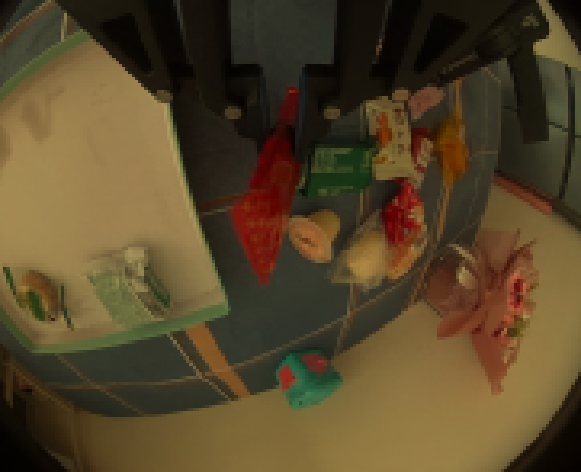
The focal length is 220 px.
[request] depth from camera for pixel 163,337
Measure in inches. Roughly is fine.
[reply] 7 in
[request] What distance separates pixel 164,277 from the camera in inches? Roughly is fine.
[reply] 6 in
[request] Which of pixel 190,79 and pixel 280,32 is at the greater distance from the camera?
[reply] pixel 280,32
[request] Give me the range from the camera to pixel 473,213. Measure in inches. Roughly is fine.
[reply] 18 in
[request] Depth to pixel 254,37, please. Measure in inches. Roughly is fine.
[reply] 5 in
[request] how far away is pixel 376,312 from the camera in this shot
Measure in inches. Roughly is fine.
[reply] 14 in
